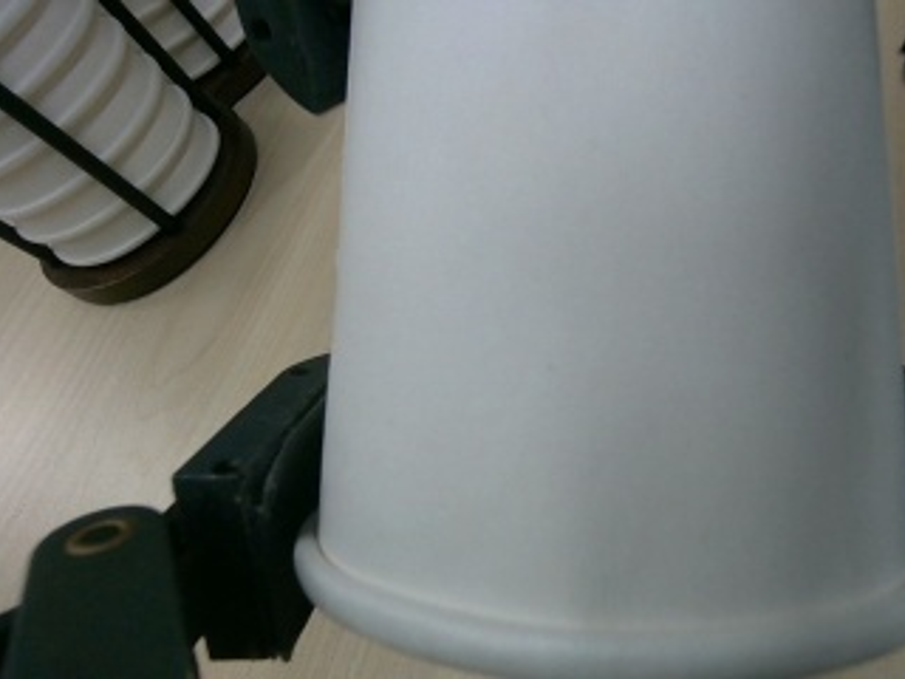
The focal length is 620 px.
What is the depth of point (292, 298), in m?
0.224
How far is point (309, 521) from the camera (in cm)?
7.3
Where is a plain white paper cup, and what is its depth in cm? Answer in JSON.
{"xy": [620, 326], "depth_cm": 5.0}
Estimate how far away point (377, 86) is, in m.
0.063
